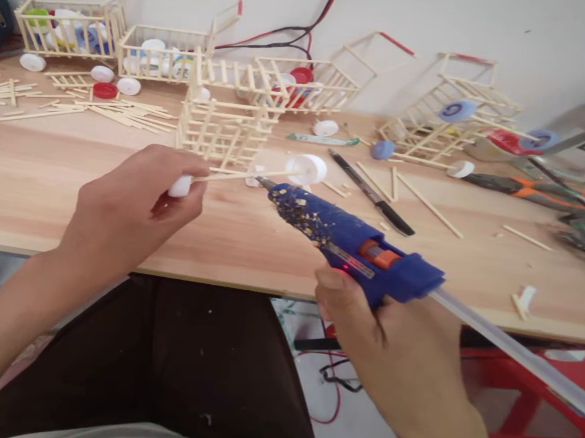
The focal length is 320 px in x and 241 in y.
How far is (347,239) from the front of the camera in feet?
0.636

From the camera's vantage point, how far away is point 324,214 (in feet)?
0.650

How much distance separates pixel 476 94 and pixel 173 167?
413 mm

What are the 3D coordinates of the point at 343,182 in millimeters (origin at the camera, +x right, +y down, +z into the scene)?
(60, -61, 435)

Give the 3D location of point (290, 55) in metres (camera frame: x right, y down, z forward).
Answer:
(0.007, -0.309, 0.430)

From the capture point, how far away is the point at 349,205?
0.412m

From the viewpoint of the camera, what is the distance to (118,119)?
0.327 metres

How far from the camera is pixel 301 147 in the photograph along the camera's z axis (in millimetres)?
440

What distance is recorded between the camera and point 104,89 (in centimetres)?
33.8

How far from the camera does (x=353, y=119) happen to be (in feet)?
1.763

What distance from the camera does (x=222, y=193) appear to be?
1.114 ft

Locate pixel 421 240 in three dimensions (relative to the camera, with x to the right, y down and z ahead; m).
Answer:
(0.129, 0.024, 0.426)

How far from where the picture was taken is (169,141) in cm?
34.8

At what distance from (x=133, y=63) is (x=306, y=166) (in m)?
0.287

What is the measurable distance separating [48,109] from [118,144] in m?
0.110
